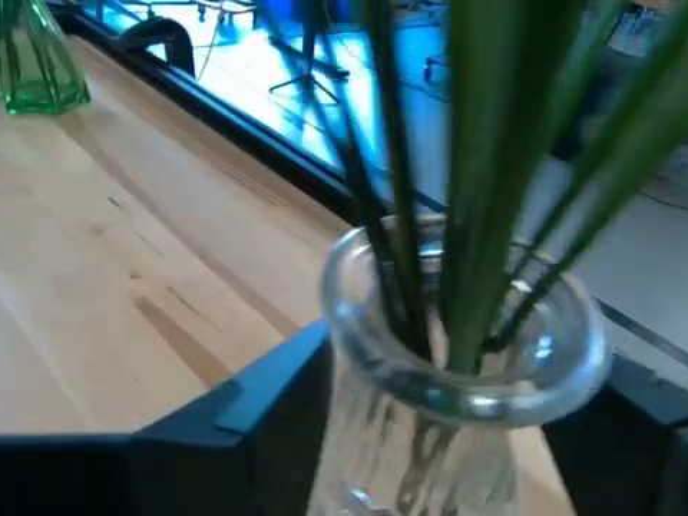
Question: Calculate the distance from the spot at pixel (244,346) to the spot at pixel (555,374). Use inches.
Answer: 7.2 in.

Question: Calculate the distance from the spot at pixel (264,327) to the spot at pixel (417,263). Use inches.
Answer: 6.9 in.

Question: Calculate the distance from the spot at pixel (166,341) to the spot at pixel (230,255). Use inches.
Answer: 2.7 in.

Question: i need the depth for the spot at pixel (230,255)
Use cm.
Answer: 28.1 cm.

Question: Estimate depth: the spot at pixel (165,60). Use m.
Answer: 0.459 m.

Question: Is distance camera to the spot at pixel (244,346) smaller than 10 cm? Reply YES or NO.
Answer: NO.

